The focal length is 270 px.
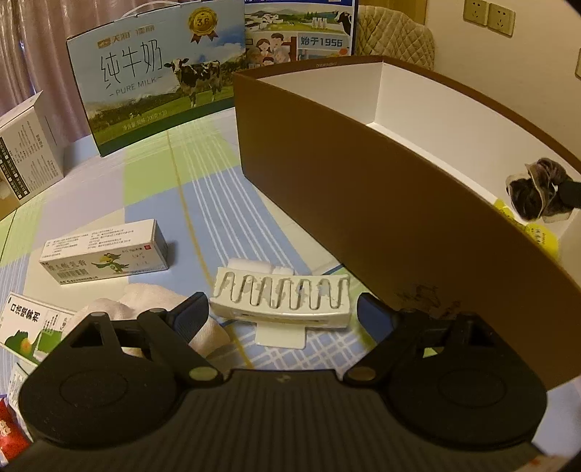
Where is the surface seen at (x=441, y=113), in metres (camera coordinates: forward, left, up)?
(0.293, -0.210, 0.157)

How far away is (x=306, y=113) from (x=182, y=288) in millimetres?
159

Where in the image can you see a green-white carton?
[33, 326]

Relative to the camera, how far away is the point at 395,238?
153mm

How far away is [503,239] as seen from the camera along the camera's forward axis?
0.297ft

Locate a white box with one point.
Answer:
(29, 155)

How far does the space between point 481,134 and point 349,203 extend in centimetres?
24.4

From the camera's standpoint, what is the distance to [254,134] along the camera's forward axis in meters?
0.231

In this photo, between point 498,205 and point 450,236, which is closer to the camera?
point 450,236

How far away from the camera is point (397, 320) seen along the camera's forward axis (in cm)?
9.6

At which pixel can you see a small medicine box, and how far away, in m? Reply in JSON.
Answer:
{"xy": [104, 254], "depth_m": 0.182}

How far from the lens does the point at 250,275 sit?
166mm

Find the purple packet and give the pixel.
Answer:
(538, 192)

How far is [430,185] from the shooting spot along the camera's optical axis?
0.376 feet

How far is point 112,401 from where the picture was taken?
0.140 feet

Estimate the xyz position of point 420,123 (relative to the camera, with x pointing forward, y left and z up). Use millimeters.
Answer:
(328, -193, 152)

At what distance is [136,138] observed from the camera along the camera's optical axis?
0.362 m

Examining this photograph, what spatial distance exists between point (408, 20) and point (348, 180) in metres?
0.740

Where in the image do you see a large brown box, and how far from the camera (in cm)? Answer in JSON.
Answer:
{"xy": [363, 203], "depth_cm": 16.3}

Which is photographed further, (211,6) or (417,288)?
(211,6)

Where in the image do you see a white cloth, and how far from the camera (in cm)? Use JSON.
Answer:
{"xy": [144, 301], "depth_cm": 16.2}

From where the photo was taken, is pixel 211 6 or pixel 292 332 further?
pixel 211 6

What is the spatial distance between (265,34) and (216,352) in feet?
1.600
